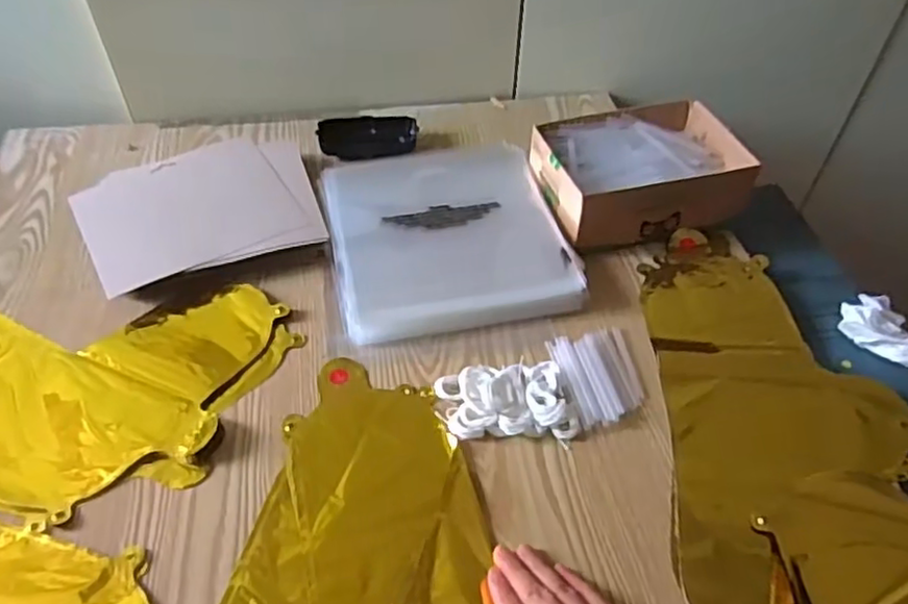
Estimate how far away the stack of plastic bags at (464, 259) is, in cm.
65.5
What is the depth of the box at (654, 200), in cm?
66.7
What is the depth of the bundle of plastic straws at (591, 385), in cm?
55.0
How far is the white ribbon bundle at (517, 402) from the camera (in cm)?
52.7
